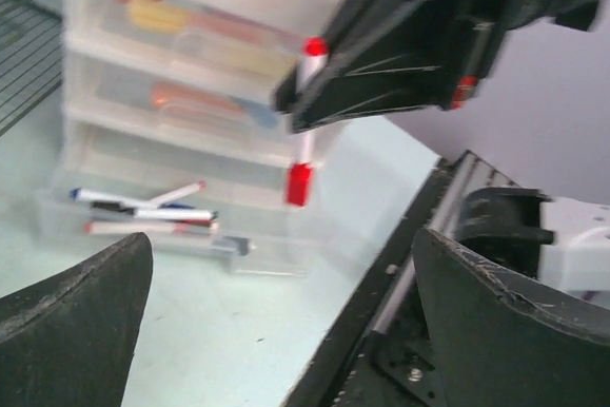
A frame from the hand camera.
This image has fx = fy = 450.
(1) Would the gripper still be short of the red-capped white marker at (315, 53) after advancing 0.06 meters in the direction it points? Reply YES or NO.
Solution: YES
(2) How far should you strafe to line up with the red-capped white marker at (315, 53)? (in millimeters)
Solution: right by 15
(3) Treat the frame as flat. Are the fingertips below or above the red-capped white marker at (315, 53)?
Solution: below
